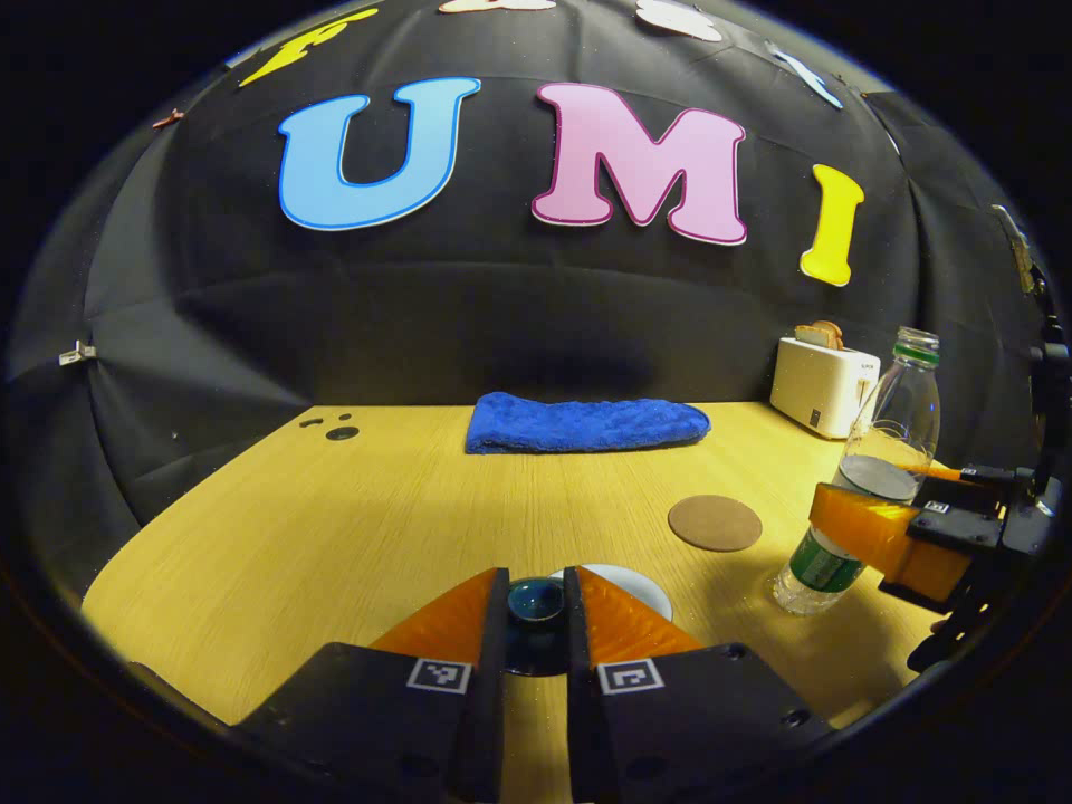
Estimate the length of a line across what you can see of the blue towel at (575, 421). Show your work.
Actual size ≈ 34.3 cm
Endpoints: (470, 423), (707, 419)
Size in the image = sqrt((707 - 470)^2 + (423 - 419)^2) = 237 px
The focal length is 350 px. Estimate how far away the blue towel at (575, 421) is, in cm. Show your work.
Depth = focal length * actual size / size in the image = 350 * 34.3 / 237 = 50.7 cm
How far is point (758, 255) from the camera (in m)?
0.470
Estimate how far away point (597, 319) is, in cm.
53.5
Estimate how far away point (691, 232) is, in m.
0.455
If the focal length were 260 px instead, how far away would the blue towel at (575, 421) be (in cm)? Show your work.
Depth = focal length * actual size / size in the image = 260 * 34.3 / 237 = 37.6 cm
